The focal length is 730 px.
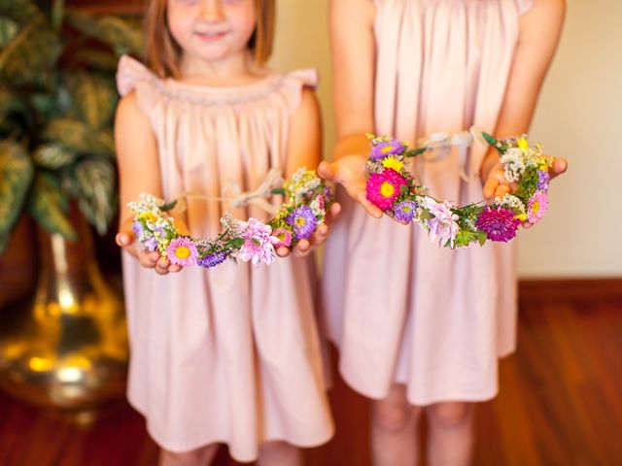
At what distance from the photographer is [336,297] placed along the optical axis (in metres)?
1.52

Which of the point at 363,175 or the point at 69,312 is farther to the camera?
the point at 69,312

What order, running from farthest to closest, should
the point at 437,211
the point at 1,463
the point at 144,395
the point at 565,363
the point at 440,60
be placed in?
the point at 565,363
the point at 1,463
the point at 144,395
the point at 440,60
the point at 437,211

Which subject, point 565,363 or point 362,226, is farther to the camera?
point 565,363

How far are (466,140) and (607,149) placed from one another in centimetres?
116

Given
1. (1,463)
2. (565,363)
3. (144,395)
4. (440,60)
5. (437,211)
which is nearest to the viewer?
(437,211)

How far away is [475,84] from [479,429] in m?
1.03

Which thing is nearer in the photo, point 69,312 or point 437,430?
point 437,430

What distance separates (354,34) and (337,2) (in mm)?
64

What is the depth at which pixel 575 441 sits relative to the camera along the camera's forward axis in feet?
6.20

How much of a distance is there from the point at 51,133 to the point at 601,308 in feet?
5.86

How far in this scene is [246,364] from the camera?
4.39ft

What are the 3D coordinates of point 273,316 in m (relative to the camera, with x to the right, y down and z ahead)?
(-0.07, 0.16, 1.36)

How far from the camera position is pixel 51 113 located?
1694 millimetres

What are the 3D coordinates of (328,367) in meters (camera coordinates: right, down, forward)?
(0.04, 0.30, 1.62)

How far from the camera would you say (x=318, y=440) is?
1421 millimetres

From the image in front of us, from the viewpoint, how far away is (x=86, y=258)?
6.32 feet

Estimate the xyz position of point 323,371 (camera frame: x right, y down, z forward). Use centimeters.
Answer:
(3, 29, 154)

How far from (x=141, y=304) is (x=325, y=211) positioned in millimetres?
466

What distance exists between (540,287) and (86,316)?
4.77 ft

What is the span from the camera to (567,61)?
208 centimetres

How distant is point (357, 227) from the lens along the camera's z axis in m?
1.37

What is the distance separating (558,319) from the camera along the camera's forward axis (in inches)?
92.8
